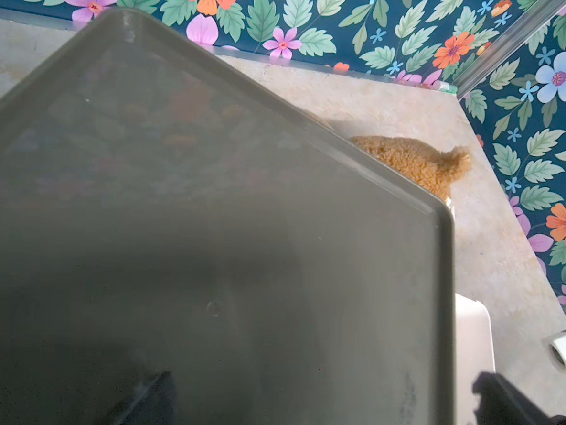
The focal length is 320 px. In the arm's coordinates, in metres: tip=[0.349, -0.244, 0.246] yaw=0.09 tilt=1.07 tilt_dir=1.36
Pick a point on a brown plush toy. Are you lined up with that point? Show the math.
Brown plush toy: pixel (430, 167)
Where the gripper would land, going straight down: (296, 392)
Gap right in the picture ~ 0.168 m
Gap up in the picture ~ 0.198 m
Picture right, in the arm's axes = (cos(yaw), sin(yaw)) = (cos(0.09), sin(0.09)) = (0.996, 0.090)
Picture up, in the arm's axes = (-sin(yaw), cos(yaw)) = (-0.090, 0.996)
Move = gap right * picture right + gap up * picture up = 0.168 * (0.996, 0.090) + 0.198 * (-0.090, 0.996) = (0.150, 0.212) m
Target = tip + move = (0.349, -0.244) + (0.150, 0.212) = (0.499, -0.032) m
Length of the move = sqrt(0.150**2 + 0.212**2) = 0.260 m
Lined up (within 0.02 m)? 0.260 >= 0.02, so no
